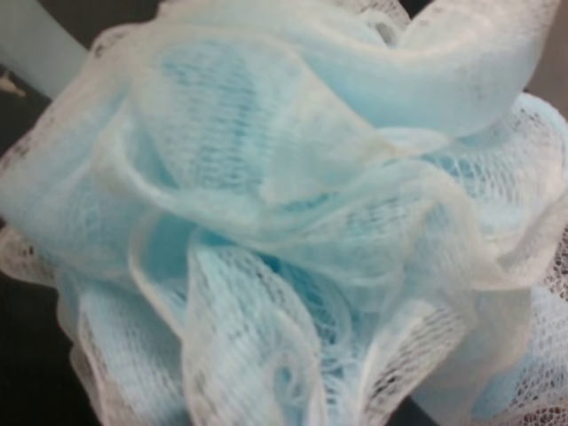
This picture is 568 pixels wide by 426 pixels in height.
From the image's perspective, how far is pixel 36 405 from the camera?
0.283 metres

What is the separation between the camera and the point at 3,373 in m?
0.284

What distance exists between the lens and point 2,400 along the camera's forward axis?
0.912ft

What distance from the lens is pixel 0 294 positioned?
0.298 metres

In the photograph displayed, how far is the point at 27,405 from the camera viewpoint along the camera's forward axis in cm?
28.2
